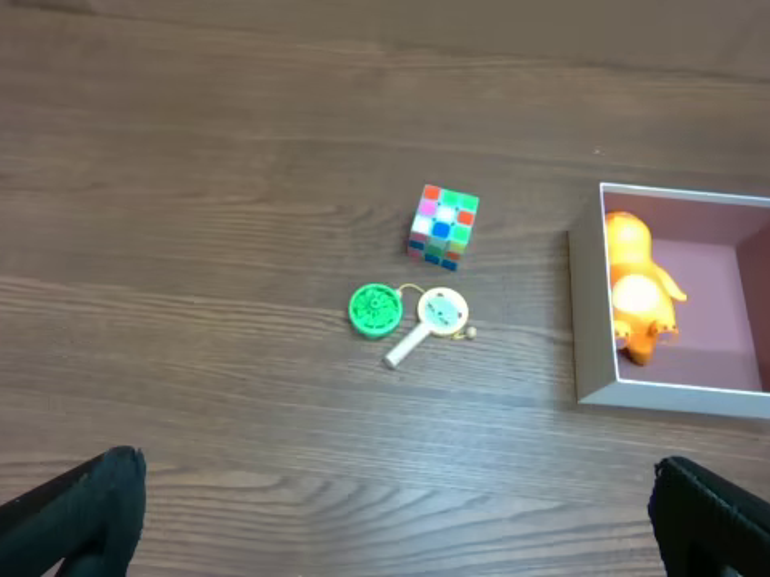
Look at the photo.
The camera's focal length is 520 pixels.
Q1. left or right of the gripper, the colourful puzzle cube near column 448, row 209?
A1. right

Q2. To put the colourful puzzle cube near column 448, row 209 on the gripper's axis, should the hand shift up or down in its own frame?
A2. down

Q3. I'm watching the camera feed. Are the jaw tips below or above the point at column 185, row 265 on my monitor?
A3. below

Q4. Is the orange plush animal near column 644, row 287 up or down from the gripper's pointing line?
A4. down

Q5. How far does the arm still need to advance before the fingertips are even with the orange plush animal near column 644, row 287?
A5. 35.5cm

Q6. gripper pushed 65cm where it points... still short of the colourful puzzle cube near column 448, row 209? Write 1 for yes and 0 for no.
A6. 0

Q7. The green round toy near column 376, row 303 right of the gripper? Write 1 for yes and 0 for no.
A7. 0

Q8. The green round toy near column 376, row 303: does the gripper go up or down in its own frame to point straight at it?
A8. down

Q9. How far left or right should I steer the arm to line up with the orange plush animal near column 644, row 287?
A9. right 22.0cm

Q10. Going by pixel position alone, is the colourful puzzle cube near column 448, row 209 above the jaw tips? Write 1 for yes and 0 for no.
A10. 1

